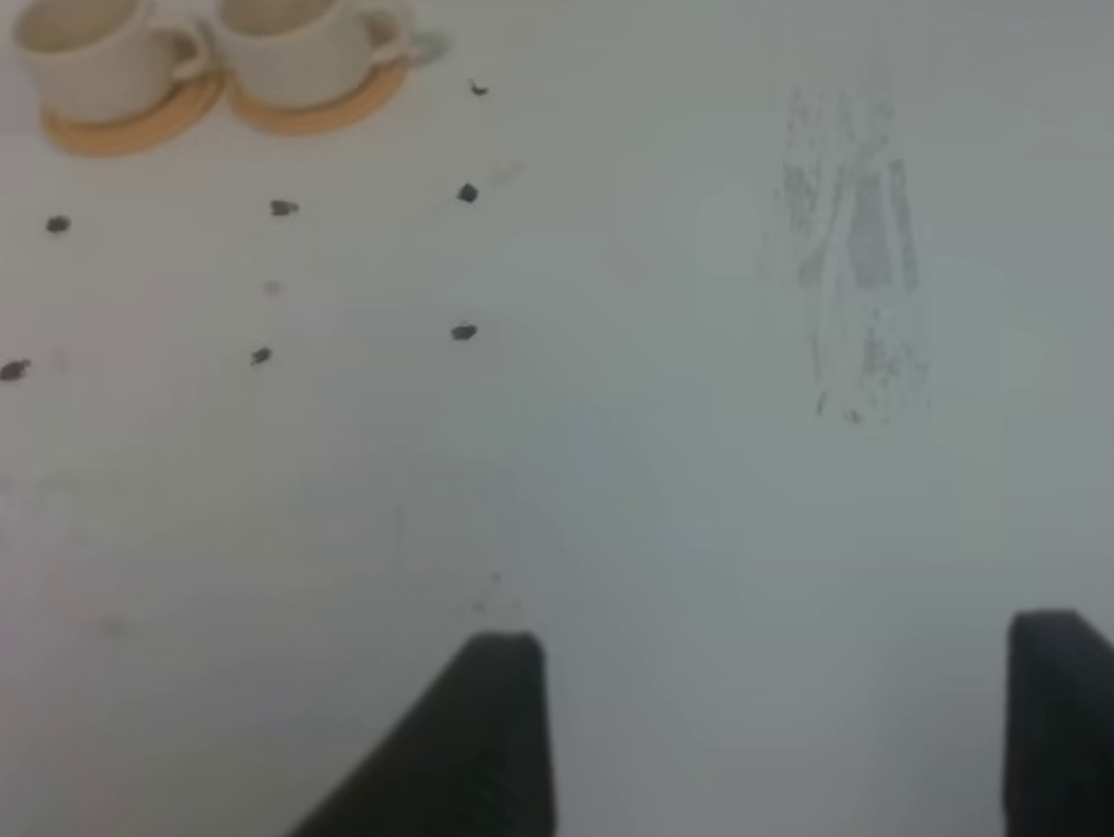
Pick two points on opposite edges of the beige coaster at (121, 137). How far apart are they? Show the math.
Real size: about 6.6 cm
Edge pixels: (49, 139), (211, 105)
Size in pixels = sqrt((211 - 49)^2 + (139 - 105)^2) = 166 px
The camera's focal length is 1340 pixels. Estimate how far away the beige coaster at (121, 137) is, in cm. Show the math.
Distance from the camera = focal length * real size / size in pixels = 1340 * 6.6 / 166 = 53.3 cm
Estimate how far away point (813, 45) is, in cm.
56.1
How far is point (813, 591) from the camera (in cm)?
39.4
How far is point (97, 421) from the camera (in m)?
0.461
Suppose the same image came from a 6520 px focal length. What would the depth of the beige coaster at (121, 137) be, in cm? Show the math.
Distance from the camera = focal length * real size / size in pixels = 6520 * 6.6 / 166 = 259.2 cm
